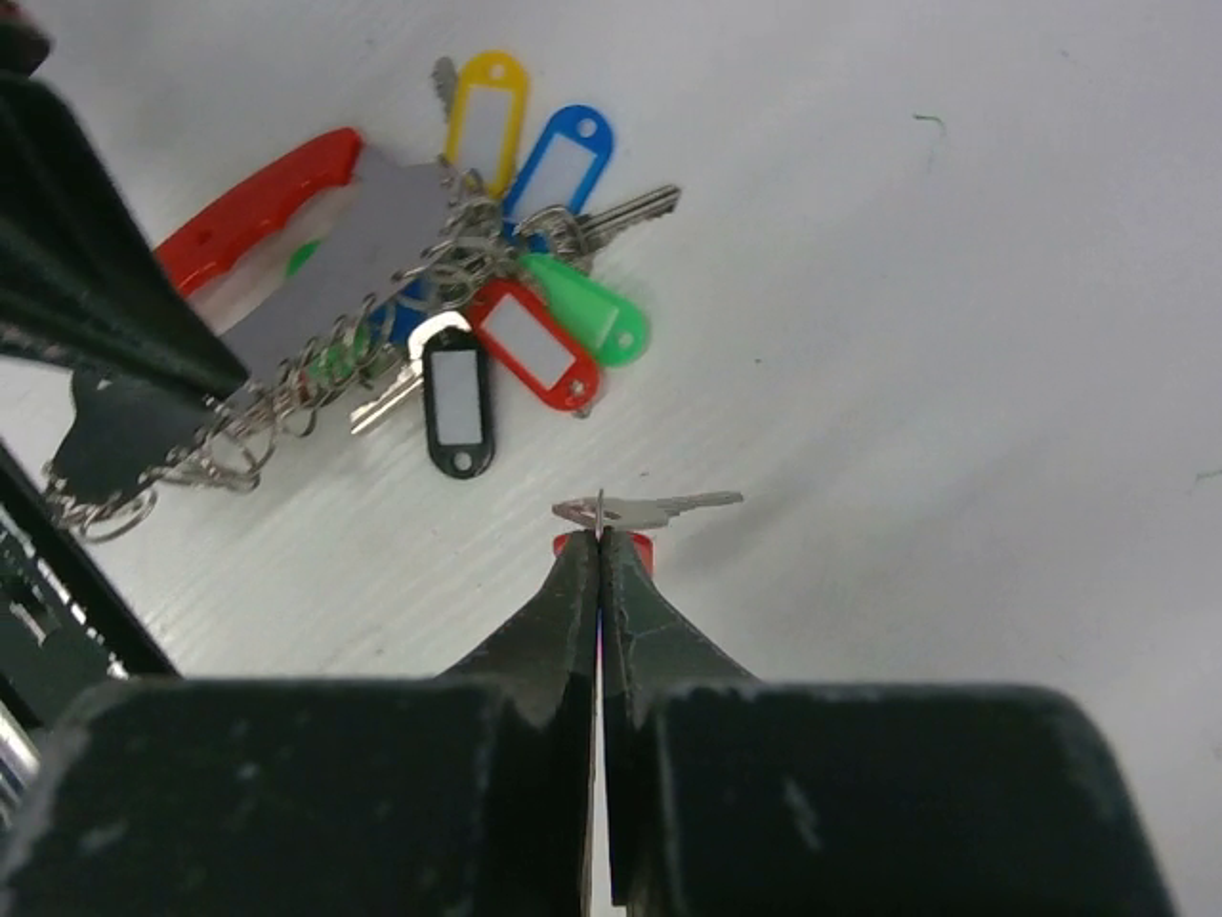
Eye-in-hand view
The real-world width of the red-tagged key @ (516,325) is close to 2 centimetres.
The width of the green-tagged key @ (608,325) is 2 centimetres.
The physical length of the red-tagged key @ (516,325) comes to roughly 5 centimetres.
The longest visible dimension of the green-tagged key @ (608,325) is 4 centimetres.
